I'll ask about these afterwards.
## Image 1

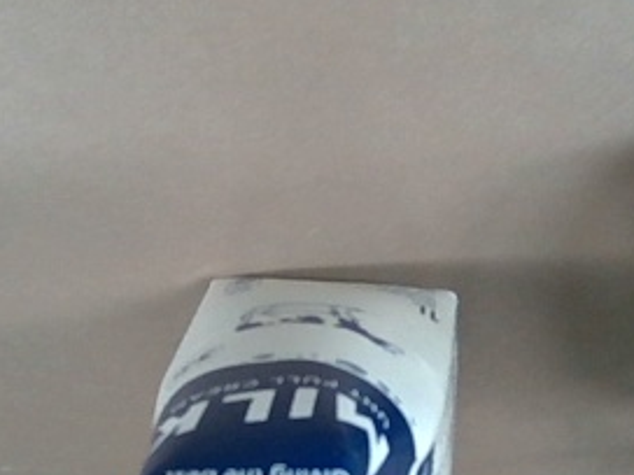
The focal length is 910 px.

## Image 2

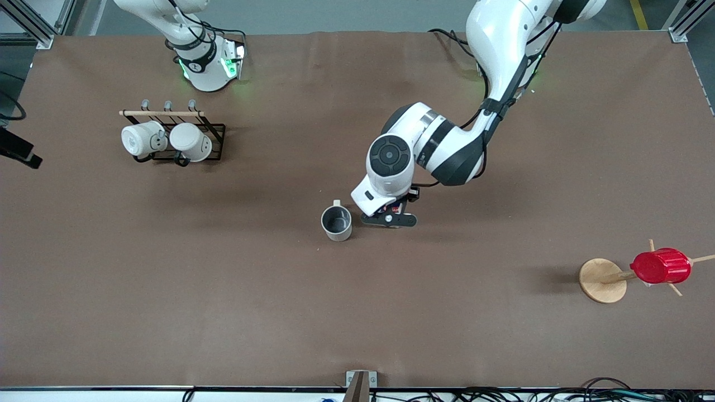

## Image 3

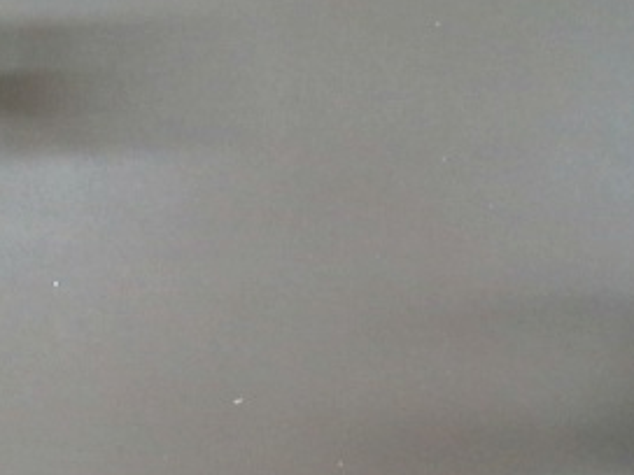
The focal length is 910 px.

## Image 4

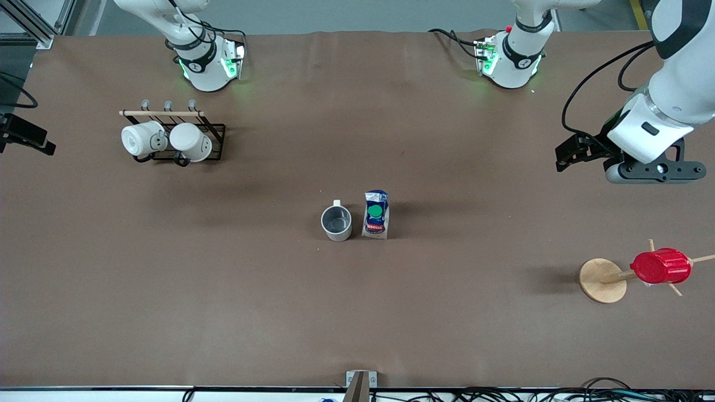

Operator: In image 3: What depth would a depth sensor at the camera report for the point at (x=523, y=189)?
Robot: around 0.560 metres
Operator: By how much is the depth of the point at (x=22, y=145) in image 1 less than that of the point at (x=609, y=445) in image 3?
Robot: 0.279 metres
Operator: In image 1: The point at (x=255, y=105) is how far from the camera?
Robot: around 0.280 metres
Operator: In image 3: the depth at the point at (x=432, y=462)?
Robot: around 0.562 metres
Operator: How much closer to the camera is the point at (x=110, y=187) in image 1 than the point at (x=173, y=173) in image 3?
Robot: 0.267 metres
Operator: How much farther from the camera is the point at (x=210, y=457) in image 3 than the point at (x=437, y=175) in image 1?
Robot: 0.277 metres
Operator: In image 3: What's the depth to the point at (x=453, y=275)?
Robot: around 0.560 metres
